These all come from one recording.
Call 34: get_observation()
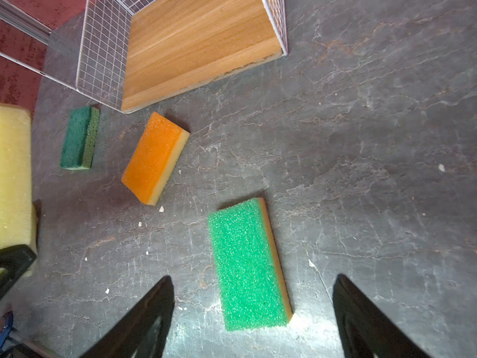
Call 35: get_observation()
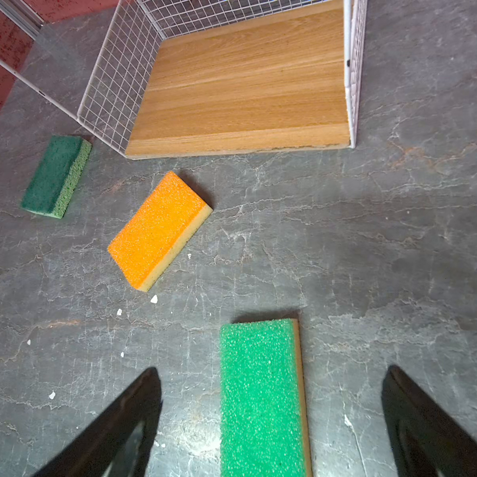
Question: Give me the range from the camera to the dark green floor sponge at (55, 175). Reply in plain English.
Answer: Seen from the camera, the dark green floor sponge at (55, 175) lies at a depth of 38.7 centimeters.

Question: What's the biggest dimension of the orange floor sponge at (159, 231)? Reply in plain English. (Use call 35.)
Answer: The object referred to as the orange floor sponge at (159, 231) is roughly 11.5 centimeters long.

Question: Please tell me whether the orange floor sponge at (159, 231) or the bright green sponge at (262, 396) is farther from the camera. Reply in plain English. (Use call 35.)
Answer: Of the orange floor sponge at (159, 231) and the bright green sponge at (262, 396), the one with the larger depth is the orange floor sponge.

